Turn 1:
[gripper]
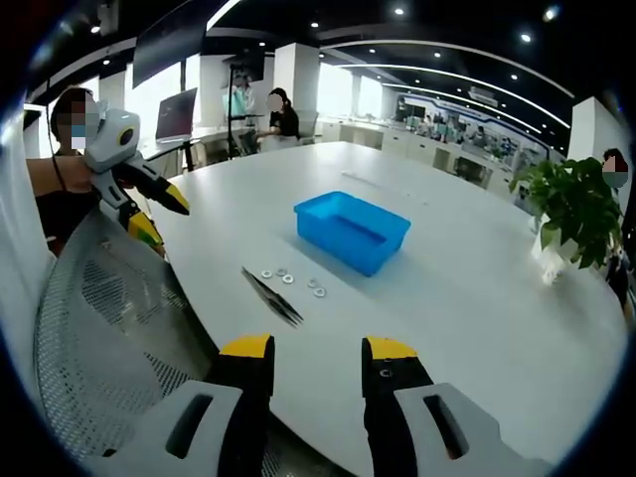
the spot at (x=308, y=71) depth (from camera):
3.3 m
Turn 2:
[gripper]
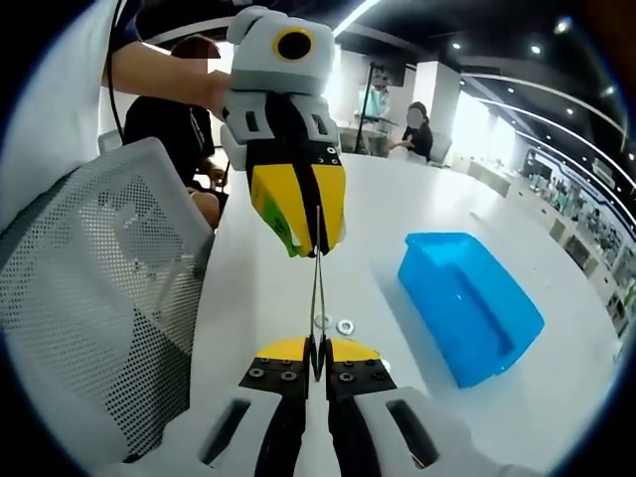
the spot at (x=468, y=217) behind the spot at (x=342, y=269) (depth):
0.2 m
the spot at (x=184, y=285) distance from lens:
0.2 m
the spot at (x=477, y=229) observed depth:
0.4 m
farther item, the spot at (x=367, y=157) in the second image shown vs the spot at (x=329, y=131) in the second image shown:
The spot at (x=367, y=157) in the second image shown
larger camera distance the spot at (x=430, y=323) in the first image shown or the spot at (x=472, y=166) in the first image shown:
The spot at (x=472, y=166) in the first image shown
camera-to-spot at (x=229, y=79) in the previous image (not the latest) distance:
1.4 m
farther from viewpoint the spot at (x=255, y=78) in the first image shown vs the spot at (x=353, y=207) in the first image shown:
The spot at (x=255, y=78) in the first image shown
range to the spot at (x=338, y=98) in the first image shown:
4.0 m
